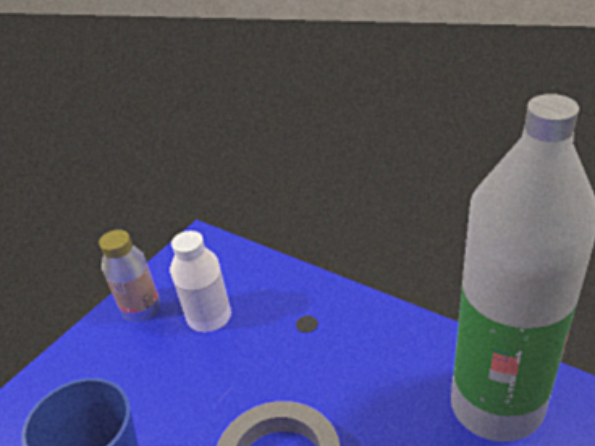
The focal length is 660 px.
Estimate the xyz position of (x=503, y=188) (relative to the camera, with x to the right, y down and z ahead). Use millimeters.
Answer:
(136, -23, 428)

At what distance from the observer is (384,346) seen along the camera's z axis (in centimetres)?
66.5

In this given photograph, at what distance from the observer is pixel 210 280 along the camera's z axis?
0.669m

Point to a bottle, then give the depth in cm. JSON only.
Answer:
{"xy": [128, 277], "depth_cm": 68.8}

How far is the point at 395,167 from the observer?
2397 millimetres

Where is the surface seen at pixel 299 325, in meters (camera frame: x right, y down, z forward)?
(0.003, 0.110, 0.697)

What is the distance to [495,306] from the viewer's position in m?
0.467

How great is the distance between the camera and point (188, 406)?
2.079 feet

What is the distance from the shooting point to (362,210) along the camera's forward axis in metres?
2.221

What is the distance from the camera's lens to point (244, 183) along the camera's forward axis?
7.915 ft

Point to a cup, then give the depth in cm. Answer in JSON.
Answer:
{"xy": [83, 433], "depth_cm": 58.5}

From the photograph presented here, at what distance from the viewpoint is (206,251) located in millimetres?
669
